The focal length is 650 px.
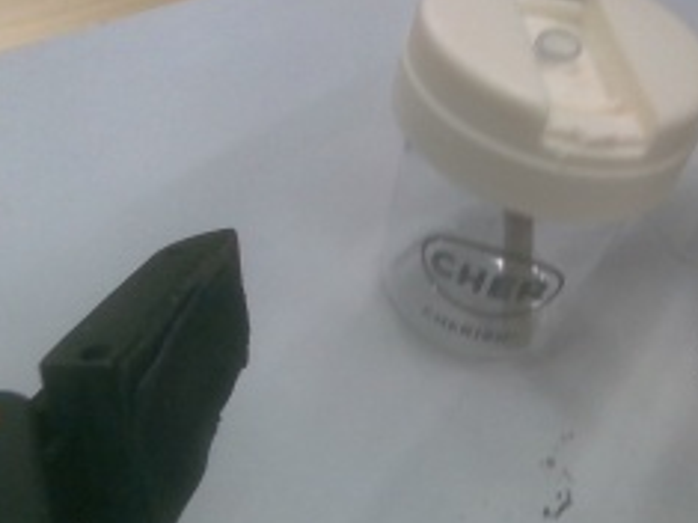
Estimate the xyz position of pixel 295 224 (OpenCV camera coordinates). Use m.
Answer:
(-0.021, -0.015, 0.265)

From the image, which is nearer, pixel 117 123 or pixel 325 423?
pixel 325 423

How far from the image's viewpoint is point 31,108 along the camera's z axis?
0.969 ft

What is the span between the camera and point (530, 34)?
0.162 meters

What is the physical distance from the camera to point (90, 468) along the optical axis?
2.67 inches

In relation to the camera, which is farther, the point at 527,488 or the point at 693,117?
the point at 527,488

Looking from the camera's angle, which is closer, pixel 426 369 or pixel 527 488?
pixel 527 488

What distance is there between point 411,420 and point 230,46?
0.226m

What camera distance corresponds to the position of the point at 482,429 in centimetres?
21.5

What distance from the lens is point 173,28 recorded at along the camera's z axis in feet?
1.146

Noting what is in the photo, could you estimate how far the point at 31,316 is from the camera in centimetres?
22.7

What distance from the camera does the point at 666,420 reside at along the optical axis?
0.729 ft

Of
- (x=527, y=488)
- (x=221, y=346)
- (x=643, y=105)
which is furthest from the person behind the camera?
(x=527, y=488)

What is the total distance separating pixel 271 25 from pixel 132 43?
7.5cm

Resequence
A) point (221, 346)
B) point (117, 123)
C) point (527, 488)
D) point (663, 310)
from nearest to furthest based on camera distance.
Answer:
point (221, 346), point (527, 488), point (663, 310), point (117, 123)

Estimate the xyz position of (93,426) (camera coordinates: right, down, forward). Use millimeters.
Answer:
(-25, 16, 66)

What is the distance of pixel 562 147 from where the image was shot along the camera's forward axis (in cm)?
14.3

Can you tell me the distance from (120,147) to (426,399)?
0.170 meters

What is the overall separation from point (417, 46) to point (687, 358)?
0.167m

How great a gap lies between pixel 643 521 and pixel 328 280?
0.135 meters

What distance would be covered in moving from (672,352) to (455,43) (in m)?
0.162

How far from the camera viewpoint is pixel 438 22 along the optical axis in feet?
0.515

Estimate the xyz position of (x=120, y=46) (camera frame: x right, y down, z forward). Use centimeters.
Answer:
(-11.5, -11.0, 33.3)
